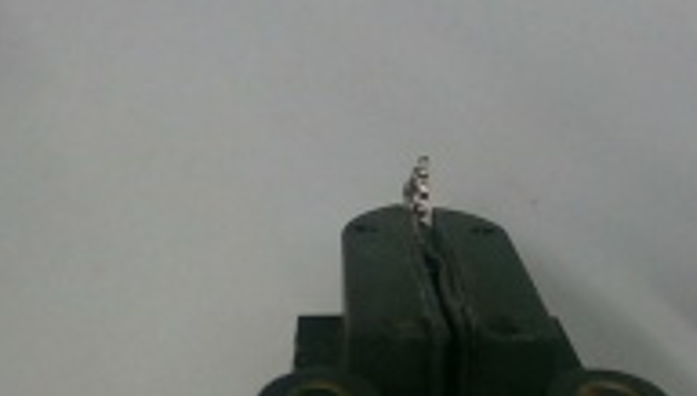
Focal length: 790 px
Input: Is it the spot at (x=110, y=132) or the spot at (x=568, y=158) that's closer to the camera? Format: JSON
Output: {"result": "spot at (x=568, y=158)"}
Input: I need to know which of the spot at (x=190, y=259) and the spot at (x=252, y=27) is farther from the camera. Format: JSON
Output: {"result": "spot at (x=252, y=27)"}
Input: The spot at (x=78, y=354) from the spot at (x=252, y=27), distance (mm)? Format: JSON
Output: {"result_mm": 86}
